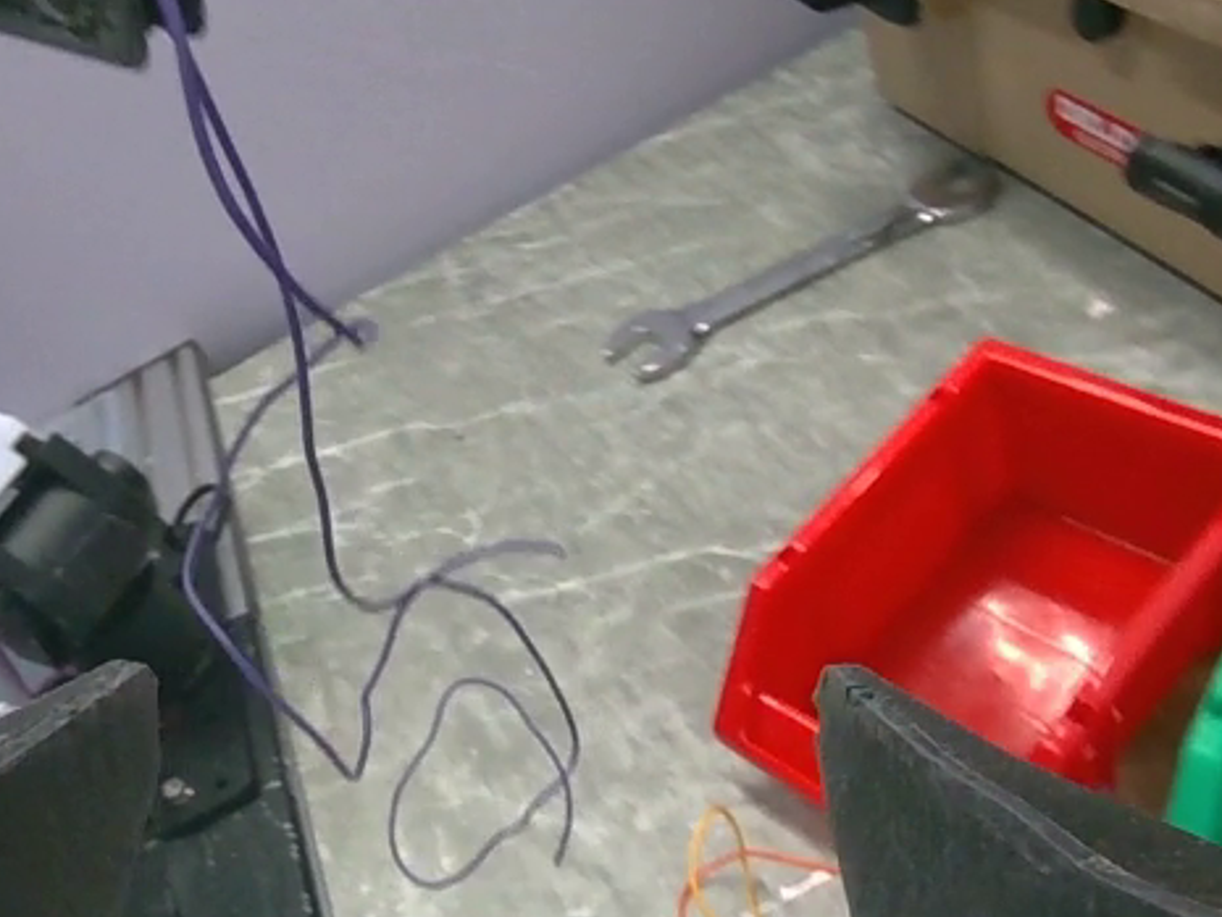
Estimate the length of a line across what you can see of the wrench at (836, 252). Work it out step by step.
Actual span ≈ 22.5 cm
Edge pixels: (620, 361), (996, 173)
Span in pixels = √((996 − 620)² + (361 − 173)²) = 420 px
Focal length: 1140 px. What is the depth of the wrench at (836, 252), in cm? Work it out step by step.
Depth = focal length × actual span / span in pixels = 1140 × 22.5 / 420 = 61.1 cm
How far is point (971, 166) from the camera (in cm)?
62.1
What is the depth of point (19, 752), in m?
0.11
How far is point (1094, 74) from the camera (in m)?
0.48
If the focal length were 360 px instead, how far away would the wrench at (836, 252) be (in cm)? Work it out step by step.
Depth = focal length × actual span / span in pixels = 360 × 22.5 / 420 = 19.3 cm
